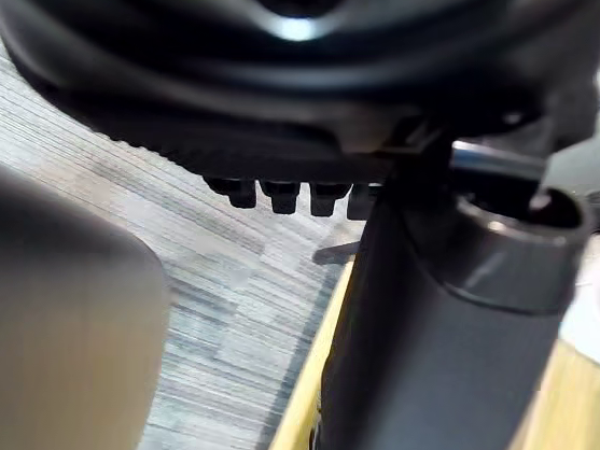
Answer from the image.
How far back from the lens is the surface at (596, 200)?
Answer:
About 22.5 cm
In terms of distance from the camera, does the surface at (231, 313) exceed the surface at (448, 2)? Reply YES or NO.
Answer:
YES
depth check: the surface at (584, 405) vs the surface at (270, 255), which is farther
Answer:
The surface at (270, 255)
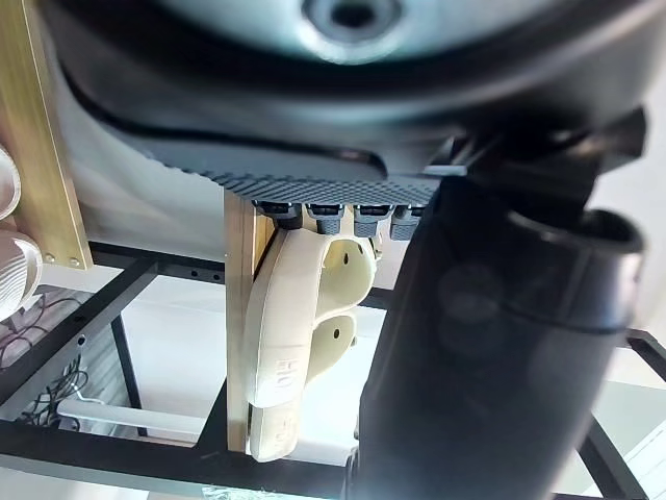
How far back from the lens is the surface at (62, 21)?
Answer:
About 3.9 cm
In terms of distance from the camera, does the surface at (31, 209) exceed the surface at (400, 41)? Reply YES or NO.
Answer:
YES
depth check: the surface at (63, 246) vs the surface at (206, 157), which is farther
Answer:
The surface at (63, 246)
